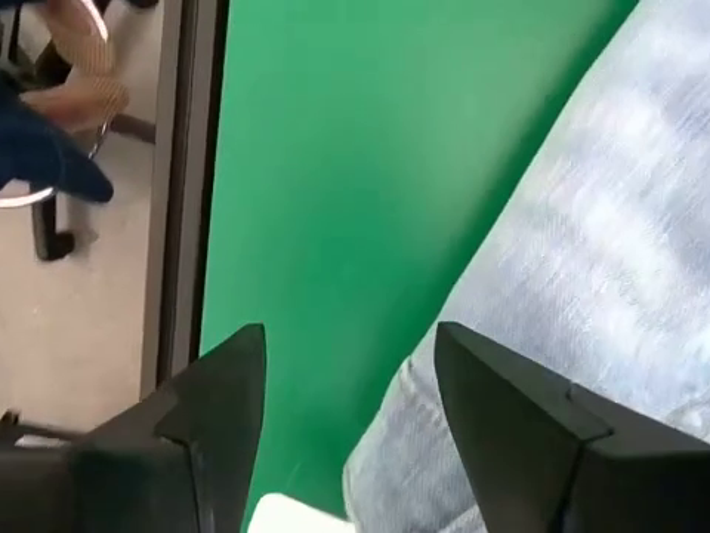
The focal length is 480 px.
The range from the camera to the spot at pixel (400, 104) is 16.8 centimetres.
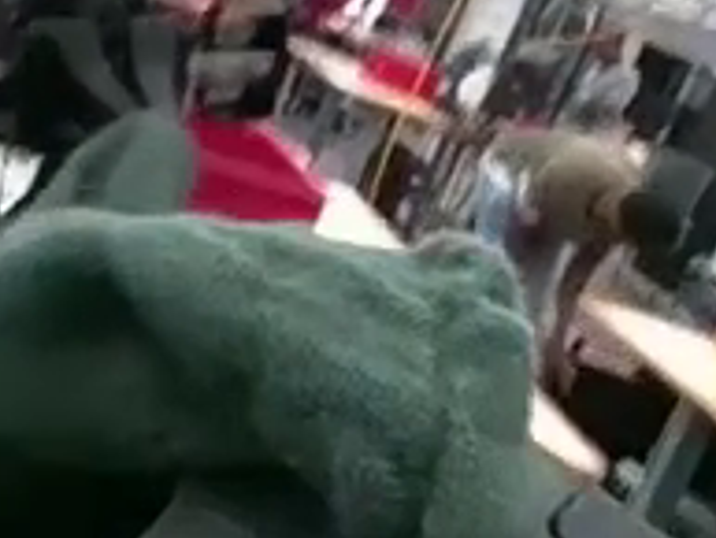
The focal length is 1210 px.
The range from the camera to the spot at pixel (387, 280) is 9.4 centimetres.
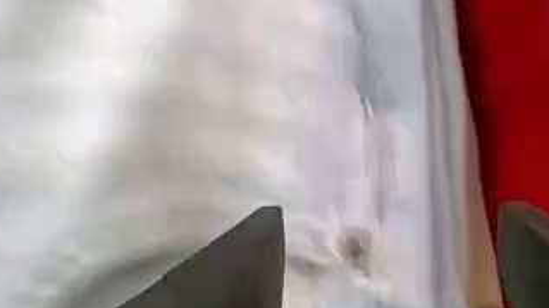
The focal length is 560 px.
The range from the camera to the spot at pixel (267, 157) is 19.7 centimetres.
